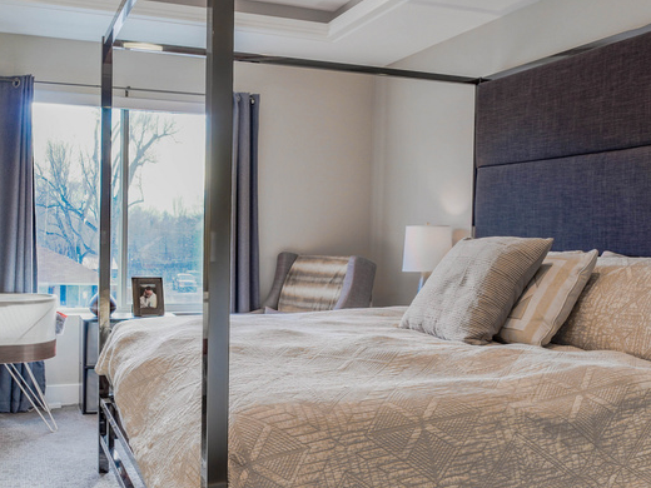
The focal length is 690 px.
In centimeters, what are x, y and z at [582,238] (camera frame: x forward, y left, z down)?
(319, -115, -2)

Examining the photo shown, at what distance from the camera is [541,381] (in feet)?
6.34

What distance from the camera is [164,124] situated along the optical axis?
195 inches

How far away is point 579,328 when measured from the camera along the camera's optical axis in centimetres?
262

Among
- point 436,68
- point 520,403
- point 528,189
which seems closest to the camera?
point 520,403

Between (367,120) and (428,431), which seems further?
(367,120)

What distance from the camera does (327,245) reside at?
5.35 metres

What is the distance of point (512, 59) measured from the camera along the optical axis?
3.93m

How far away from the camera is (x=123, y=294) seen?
4733mm

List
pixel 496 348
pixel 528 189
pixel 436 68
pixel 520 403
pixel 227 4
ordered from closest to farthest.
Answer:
pixel 227 4 → pixel 520 403 → pixel 496 348 → pixel 528 189 → pixel 436 68

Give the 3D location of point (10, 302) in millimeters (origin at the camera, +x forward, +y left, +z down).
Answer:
(3818, 1801, 333)

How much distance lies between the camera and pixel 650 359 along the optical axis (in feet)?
7.67

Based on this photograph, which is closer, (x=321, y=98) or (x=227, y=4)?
(x=227, y=4)

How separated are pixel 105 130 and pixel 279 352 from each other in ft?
5.04

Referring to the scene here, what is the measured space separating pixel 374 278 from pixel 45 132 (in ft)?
8.24

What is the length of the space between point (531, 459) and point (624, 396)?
37cm

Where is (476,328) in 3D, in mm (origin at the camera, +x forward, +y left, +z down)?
(2592, -552, 314)

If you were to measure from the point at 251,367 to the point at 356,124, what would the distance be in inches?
144

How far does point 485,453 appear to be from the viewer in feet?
5.60

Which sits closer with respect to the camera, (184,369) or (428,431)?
(428,431)

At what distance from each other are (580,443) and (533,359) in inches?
15.3

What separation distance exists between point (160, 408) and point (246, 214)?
3120 mm

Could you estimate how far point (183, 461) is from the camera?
5.22ft
